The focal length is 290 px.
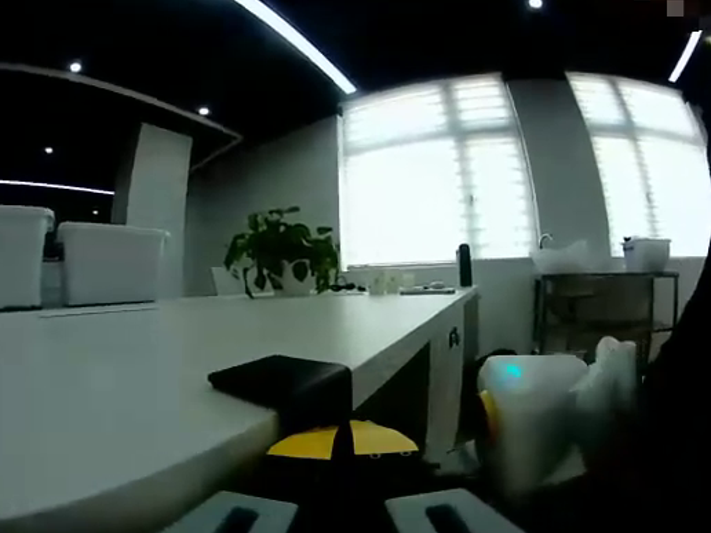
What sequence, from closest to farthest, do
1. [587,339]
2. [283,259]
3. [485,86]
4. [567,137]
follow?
[283,259] < [587,339] < [567,137] < [485,86]

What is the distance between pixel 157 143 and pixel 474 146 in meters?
3.25

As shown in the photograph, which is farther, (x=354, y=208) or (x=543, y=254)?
(x=354, y=208)

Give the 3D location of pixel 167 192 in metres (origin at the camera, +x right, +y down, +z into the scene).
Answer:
(-2.068, -0.861, 2.657)

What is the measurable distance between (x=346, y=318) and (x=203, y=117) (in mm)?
3376

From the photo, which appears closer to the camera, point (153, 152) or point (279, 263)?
point (279, 263)

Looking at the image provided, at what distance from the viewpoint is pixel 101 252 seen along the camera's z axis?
607mm

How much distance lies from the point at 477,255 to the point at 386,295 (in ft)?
5.12

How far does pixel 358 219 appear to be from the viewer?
105.42 inches

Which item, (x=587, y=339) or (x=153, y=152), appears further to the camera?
(x=153, y=152)

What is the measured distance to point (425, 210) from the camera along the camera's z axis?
239.5cm

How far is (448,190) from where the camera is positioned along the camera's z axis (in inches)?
90.94

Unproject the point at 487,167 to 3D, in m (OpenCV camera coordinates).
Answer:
(1.106, -0.841, 2.162)

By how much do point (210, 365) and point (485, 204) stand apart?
2.39 meters

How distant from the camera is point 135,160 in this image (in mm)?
2250

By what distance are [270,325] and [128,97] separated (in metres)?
3.21

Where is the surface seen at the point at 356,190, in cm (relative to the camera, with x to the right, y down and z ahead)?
(1.0, -72.3, 270.8)

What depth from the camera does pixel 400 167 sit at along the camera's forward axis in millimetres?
2516

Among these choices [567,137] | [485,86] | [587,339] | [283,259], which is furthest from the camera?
[485,86]

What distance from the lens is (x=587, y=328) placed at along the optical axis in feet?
4.76

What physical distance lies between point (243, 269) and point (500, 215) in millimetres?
1986

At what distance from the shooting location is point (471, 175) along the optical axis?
222.5 cm

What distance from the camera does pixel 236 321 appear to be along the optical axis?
0.36m
